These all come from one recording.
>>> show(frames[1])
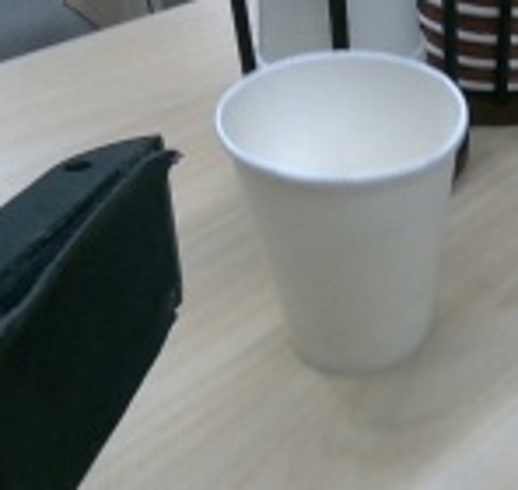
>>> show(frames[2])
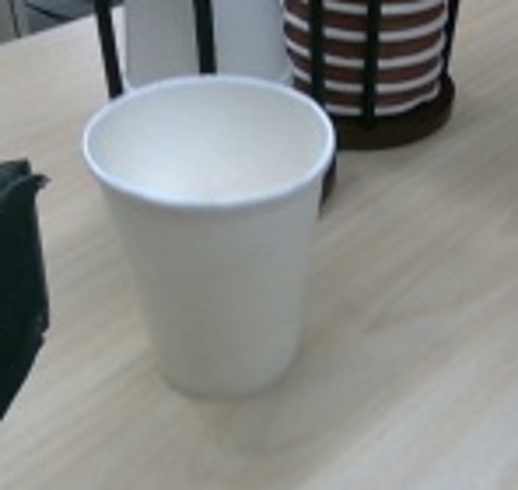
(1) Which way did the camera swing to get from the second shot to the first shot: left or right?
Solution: left
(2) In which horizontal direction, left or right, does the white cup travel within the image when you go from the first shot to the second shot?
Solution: left
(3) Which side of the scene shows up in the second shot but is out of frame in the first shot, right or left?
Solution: right
